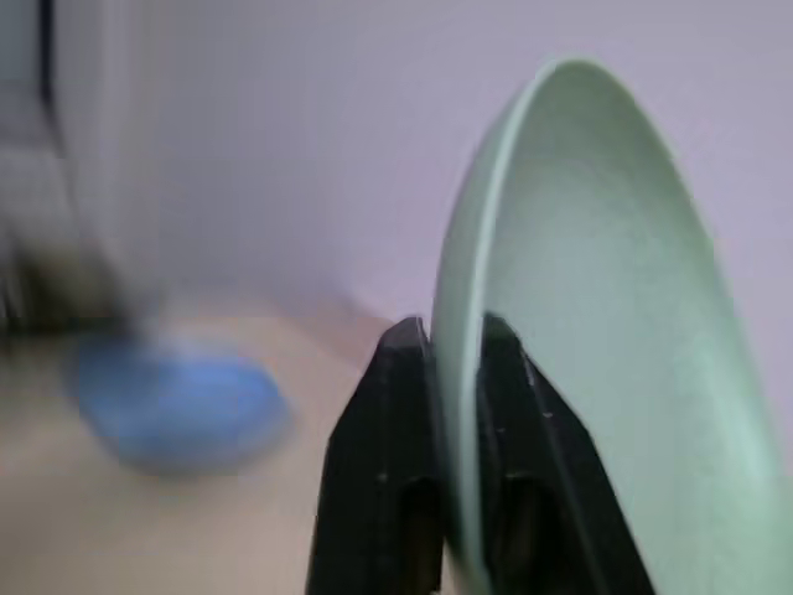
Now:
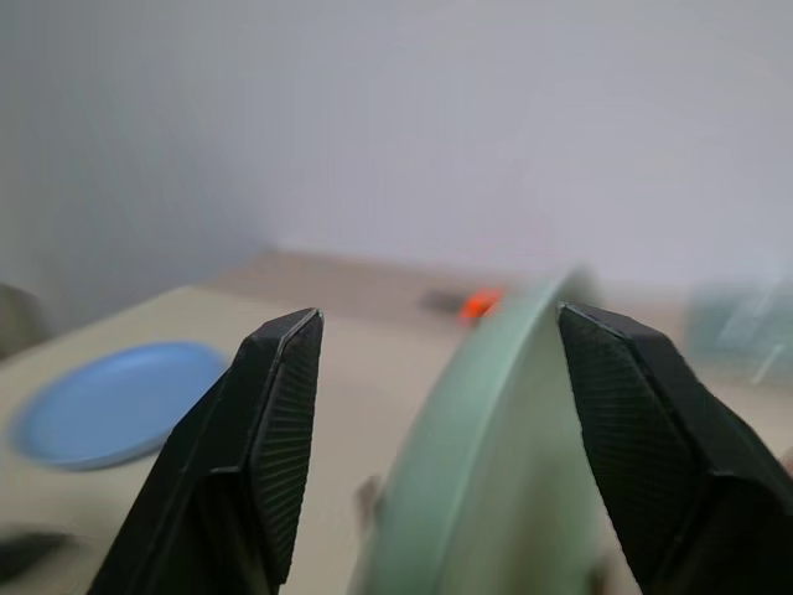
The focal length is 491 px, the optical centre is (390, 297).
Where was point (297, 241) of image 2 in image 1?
[381, 297]
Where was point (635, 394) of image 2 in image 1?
on the gripper
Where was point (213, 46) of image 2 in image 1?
[365, 105]
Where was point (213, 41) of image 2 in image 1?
[366, 101]
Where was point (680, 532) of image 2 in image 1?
on the gripper
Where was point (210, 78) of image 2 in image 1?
[351, 131]
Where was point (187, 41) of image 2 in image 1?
[343, 95]
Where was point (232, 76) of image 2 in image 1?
[372, 134]
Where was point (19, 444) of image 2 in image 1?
[92, 408]
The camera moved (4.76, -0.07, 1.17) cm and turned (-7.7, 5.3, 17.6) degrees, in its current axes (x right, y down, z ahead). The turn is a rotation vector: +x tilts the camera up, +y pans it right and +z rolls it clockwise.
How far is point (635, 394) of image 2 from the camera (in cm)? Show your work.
Match in image 1: it moves with the camera, so can't triangulate
Estimated depth ≈ 7.0 cm
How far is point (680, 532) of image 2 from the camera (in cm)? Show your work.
Match in image 1: it moves with the camera, so can't triangulate
Estimated depth ≈ 6.2 cm
